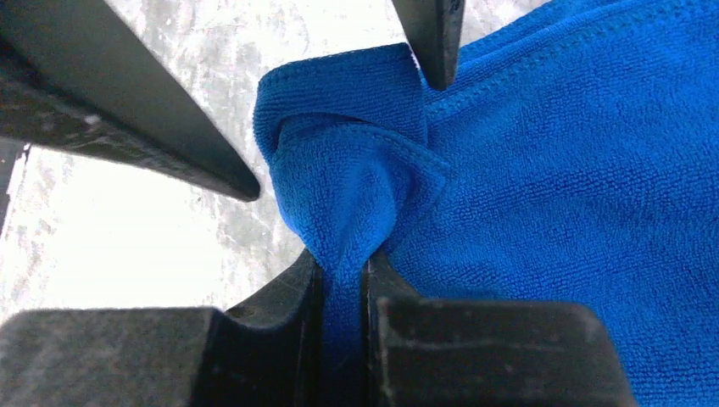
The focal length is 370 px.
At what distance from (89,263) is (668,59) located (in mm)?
317

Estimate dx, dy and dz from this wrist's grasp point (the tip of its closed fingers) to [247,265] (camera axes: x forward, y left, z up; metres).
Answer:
(0.042, 0.056, -0.015)

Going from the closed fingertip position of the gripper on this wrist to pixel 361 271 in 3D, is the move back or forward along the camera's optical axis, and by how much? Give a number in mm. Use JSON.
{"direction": "back", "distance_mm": 39}

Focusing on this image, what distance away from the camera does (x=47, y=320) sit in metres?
0.033

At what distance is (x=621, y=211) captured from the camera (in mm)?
115

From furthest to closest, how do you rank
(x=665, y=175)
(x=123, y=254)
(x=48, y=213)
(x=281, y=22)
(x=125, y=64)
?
(x=48, y=213), (x=123, y=254), (x=281, y=22), (x=665, y=175), (x=125, y=64)

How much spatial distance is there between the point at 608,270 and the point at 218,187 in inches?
4.74

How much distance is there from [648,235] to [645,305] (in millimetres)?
21

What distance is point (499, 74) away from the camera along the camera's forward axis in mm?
134

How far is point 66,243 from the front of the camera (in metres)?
0.251

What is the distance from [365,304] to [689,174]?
0.343ft

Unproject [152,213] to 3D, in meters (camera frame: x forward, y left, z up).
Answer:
(0.223, 0.130, -0.007)

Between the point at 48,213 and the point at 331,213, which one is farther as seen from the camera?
the point at 48,213

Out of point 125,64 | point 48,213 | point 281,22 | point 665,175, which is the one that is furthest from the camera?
point 48,213

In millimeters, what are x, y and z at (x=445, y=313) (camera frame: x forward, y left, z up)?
(34, -7, -10)

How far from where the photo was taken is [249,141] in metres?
0.200

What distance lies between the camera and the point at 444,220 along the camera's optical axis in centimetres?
13.0

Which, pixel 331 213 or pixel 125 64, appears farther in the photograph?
pixel 331 213

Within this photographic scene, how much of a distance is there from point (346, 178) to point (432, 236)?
3.9 centimetres

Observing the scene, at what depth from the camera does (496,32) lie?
14.3 centimetres

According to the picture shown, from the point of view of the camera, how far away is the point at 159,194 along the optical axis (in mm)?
222

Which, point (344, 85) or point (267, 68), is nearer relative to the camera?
point (344, 85)

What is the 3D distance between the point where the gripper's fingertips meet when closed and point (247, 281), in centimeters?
7.3

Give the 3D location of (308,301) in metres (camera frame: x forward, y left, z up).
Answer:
(0.084, 0.013, -0.023)

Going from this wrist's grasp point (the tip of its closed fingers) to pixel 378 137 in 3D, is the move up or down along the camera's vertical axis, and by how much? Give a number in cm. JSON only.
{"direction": "up", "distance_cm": 3.9}

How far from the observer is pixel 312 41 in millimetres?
191

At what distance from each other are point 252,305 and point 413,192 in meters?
0.069
